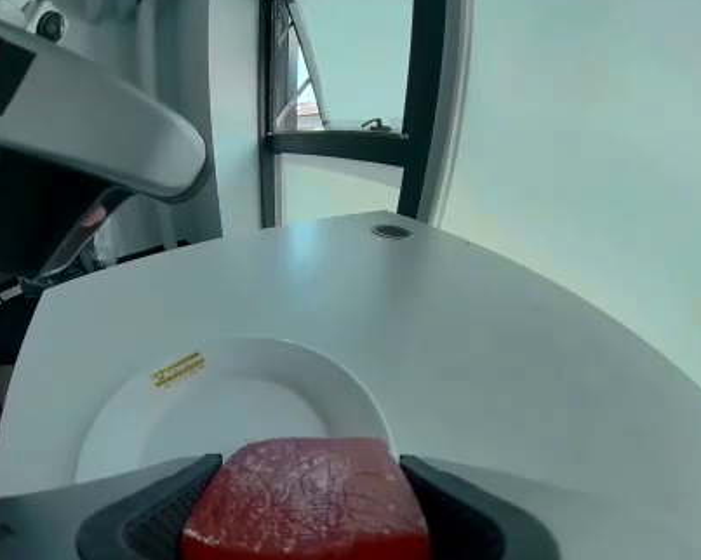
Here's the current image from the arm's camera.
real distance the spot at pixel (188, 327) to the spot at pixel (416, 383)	7.0 inches
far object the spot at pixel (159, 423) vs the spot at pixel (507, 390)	The spot at pixel (507, 390)
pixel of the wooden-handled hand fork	No wooden-handled hand fork visible
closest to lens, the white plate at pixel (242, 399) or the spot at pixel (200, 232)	The white plate at pixel (242, 399)
